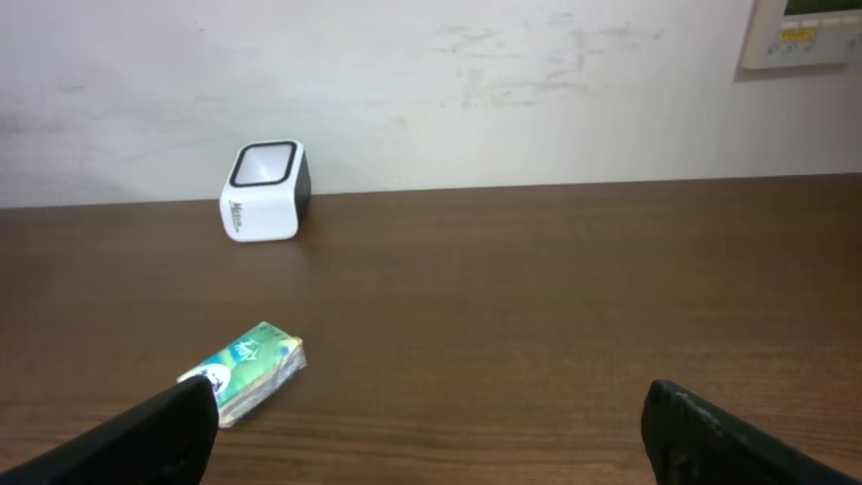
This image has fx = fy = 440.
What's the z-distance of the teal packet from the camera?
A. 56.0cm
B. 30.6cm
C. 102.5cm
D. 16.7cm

B

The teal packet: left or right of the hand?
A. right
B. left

B

